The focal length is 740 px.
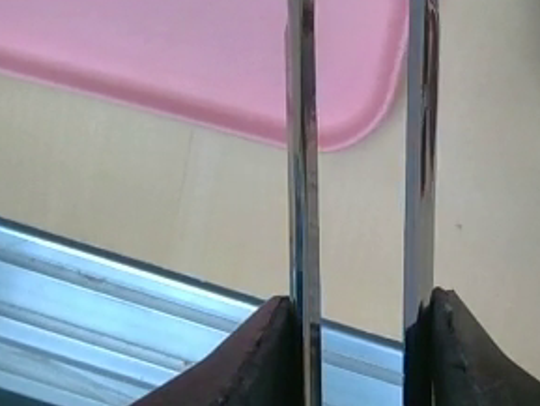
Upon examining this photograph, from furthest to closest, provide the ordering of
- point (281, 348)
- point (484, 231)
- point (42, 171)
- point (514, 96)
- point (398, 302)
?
point (42, 171) > point (398, 302) > point (484, 231) > point (514, 96) > point (281, 348)

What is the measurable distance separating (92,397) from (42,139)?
131 mm

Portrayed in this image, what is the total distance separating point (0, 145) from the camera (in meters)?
0.34

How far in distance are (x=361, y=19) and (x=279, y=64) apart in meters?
0.04

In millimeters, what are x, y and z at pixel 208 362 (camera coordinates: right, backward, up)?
(-9, -110, -23)

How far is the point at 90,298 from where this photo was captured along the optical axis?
362 mm

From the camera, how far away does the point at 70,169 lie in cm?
34.1

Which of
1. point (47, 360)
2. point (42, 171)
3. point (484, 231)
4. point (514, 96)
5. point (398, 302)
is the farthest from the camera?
point (47, 360)

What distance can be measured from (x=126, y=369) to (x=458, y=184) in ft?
0.61

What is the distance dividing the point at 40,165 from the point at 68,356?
9.7cm

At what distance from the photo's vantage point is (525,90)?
27.9 centimetres

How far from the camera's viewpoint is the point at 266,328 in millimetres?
123

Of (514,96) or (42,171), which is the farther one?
(42,171)

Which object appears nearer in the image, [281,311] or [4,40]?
[281,311]

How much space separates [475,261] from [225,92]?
0.414ft

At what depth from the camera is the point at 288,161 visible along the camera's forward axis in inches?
12.11

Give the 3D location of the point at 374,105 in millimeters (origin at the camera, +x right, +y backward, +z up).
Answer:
(42, -292, 39)

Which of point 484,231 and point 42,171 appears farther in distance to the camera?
point 42,171

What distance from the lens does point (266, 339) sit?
11.7 centimetres

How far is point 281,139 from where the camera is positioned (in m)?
0.30

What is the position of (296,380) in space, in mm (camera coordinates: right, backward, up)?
(4, -121, -29)

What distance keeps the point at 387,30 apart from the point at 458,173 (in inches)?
2.53

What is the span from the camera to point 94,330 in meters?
0.37
